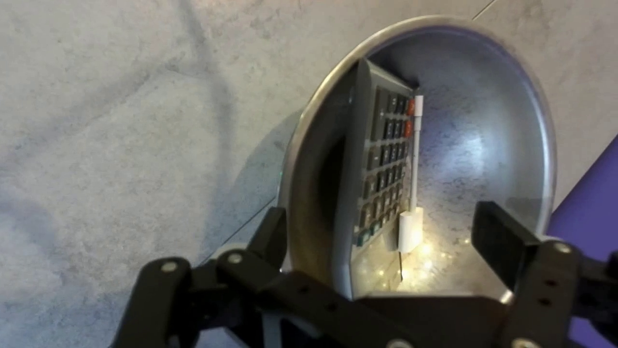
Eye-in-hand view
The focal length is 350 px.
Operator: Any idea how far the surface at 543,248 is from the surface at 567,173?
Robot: I'd say 331 mm.
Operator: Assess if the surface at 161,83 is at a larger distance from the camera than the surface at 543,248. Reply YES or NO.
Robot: YES
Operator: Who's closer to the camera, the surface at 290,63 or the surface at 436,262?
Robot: It looks like the surface at 290,63 is nearer.
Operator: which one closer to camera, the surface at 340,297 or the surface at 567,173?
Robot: The closer one is the surface at 340,297.
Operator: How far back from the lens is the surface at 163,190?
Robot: 207 mm.
